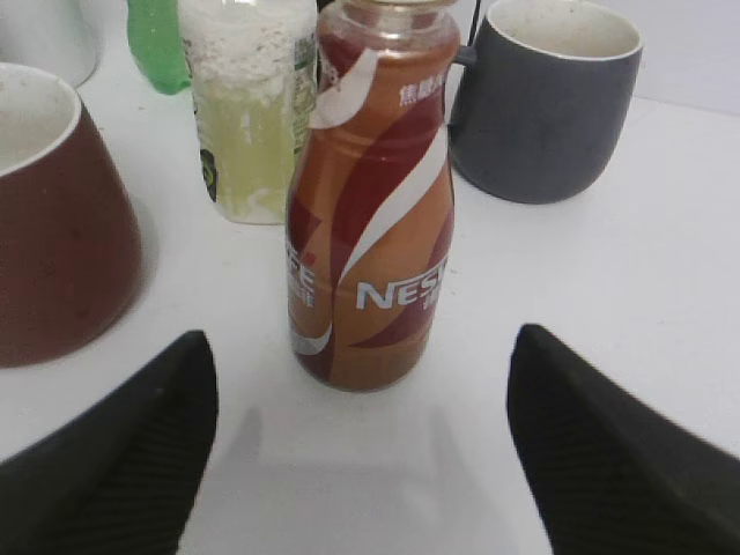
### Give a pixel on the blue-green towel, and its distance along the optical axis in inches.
not in this picture

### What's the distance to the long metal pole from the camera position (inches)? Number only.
not visible

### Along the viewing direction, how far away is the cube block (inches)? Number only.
no cube block in view

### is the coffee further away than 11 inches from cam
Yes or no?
no

